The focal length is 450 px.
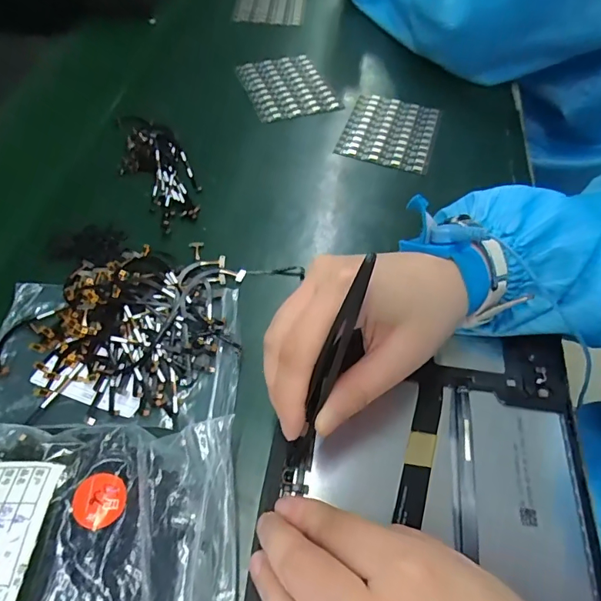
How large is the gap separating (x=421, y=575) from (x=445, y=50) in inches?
18.34

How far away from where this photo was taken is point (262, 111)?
0.43 meters

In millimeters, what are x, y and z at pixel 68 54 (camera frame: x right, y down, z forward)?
(-279, -296, 549)

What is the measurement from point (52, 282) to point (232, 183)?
0.503 feet

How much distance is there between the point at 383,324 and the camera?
195mm

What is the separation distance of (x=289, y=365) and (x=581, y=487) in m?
0.16

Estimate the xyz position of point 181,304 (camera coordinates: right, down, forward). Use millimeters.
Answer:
(-77, 3, 296)

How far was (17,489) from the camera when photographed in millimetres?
213

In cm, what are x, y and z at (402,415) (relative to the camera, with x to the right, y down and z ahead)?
(5.5, 6.2, 24.0)

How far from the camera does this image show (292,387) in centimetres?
18.6

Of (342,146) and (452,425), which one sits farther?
(342,146)

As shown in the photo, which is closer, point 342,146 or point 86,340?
point 86,340

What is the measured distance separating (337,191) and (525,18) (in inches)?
9.54

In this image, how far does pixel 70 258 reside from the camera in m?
0.32

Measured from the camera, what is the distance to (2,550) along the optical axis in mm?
197

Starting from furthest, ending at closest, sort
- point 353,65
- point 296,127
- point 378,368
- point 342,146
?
point 353,65
point 342,146
point 296,127
point 378,368

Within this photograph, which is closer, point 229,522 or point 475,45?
point 229,522

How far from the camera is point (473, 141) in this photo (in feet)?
1.35

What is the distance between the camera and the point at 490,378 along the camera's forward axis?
9.84 inches

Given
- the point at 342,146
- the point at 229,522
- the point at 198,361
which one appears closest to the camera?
the point at 229,522

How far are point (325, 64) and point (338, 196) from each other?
31.2 cm

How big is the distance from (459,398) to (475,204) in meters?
0.12

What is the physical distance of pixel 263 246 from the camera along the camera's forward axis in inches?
12.99
